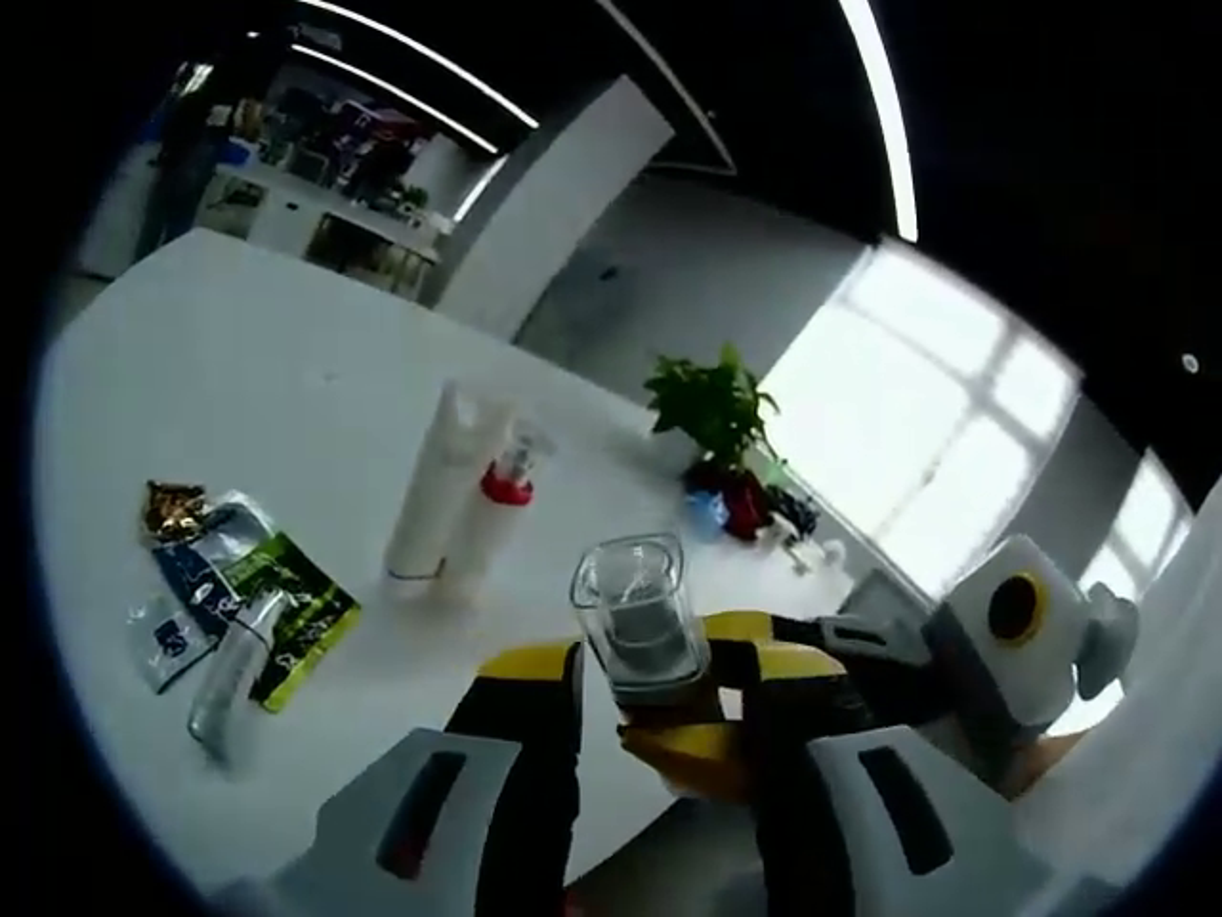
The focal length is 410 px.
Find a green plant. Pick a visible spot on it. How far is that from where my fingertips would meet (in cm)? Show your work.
Where the fingertips would meet: pixel (641, 626), depth ≈ 12.4 cm
Green plant: pixel (711, 402), depth ≈ 102.7 cm
Ahead = object depth − fingertip depth = 102.7 − 12.4 = 90.3 cm
Right of the fingertips ≈ 16.1 cm
Down from the fingertips ≈ -22.7 cm
Distance = √(ahead² + right² + down²) = √(90.3² + 16.1² + (-22.7)²) = 94.5 cm
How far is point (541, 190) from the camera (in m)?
2.090
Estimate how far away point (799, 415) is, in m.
2.250
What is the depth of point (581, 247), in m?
3.217
